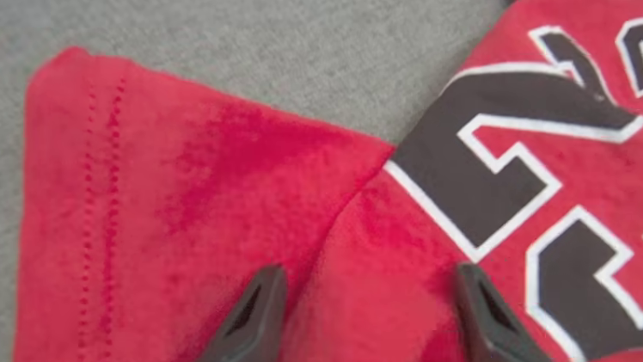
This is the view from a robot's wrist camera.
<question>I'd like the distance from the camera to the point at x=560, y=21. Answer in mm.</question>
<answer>The depth is 143 millimeters.</answer>
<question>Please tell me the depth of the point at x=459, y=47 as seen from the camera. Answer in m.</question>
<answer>Roughly 0.144 meters.</answer>
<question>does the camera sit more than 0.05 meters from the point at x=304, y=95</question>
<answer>yes</answer>
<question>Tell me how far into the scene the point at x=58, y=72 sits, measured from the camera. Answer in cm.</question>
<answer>The depth is 10.1 centimeters.</answer>
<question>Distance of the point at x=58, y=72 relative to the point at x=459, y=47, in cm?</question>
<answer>My estimate is 11.5 centimeters.</answer>
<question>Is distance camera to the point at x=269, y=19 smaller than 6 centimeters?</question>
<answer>no</answer>
